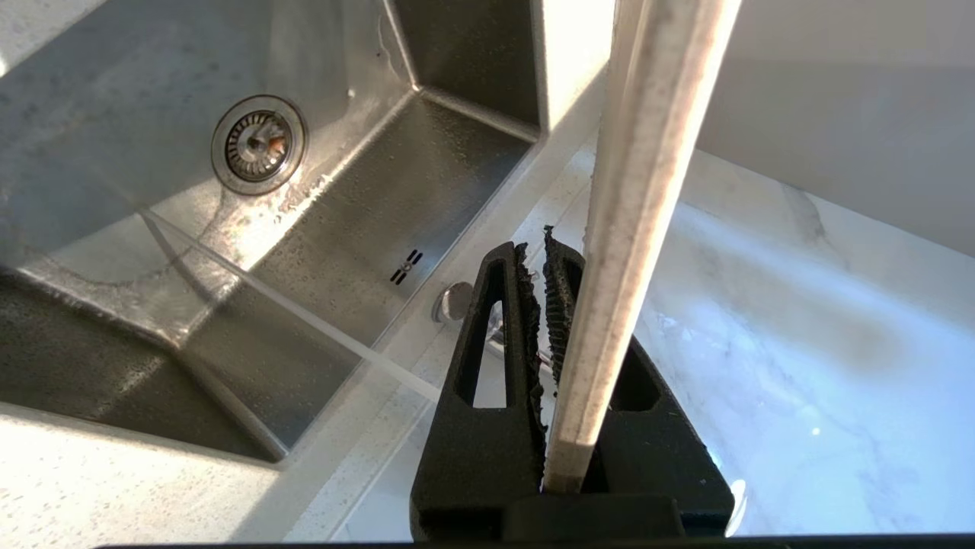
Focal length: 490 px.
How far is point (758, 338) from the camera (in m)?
0.602
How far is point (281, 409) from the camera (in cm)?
53.1
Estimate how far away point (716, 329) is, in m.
0.615
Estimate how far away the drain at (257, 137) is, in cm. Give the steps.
Actual span ≈ 11.1 cm
Endpoints: (257, 96), (257, 194)
Apparent span = 194 − 96 = 98 px
Distance from the camera = focal length × actual span ÷ apparent span = 490 × 11.1 ÷ 98 = 55.5 cm
